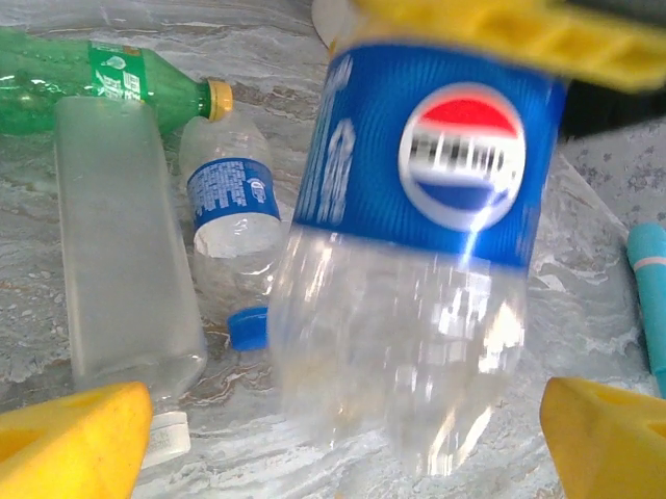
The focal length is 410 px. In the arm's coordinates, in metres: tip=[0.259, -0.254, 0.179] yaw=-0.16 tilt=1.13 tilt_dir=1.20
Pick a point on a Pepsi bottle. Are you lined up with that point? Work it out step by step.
Pepsi bottle: at (416, 270)
Spot straight below the gripper: (215, 484)
Gap right in the picture ≈ 0.006 m
Gap up in the picture ≈ 0.022 m
Picture right, in the arm's axes = (cos(yaw), sin(yaw)) = (cos(-0.16), sin(-0.16)) = (0.987, -0.159)
Picture up, in the arm's axes = (-sin(yaw), cos(yaw)) = (0.159, 0.987)
Move = gap right × picture right + gap up × picture up = 0.006 × (0.987, -0.159) + 0.022 × (0.159, 0.987) = (0.009, 0.021) m
Target = tip + move = (0.259, -0.254) + (0.009, 0.021) = (0.268, -0.233) m
Distance to move = √(0.009² + 0.021²) = 0.023 m
Lined up (within 0.02 m)? 0.023 ≥ 0.02, so no
